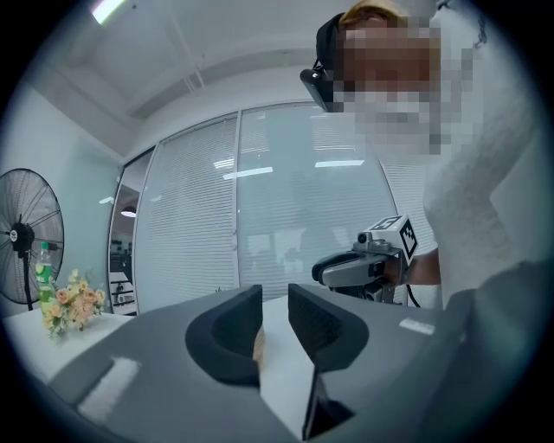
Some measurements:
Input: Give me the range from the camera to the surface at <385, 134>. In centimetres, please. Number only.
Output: 85.9
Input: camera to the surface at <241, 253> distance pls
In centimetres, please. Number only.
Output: 75.9
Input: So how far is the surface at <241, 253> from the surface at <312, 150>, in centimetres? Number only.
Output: 86.1
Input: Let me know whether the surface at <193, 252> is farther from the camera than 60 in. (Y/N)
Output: N.
